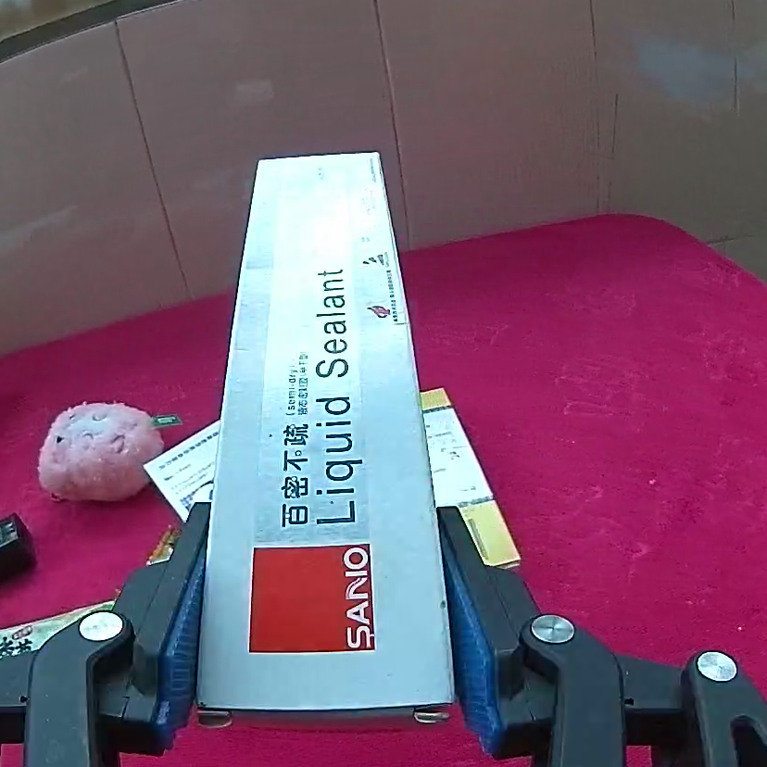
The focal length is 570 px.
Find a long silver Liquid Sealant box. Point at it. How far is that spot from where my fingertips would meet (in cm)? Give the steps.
Where the fingertips would meet: pixel (327, 545), depth ≈ 12.9 cm
Long silver Liquid Sealant box: pixel (327, 607), depth ≈ 8.7 cm
Ahead = object depth - fingertip depth = 8.7 - 12.9 = -4.2 cm
Right of the fingertips ≈ 0.0 cm
Down from the fingertips ≈ -0.1 cm
Straight-line distance = √(ahead² + right² + down²) = √((-4.2)² + 0.0² + (-0.1)²) = 4.2 cm
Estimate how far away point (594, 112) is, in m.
0.43
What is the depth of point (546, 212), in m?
0.48
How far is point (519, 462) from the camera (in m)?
0.27
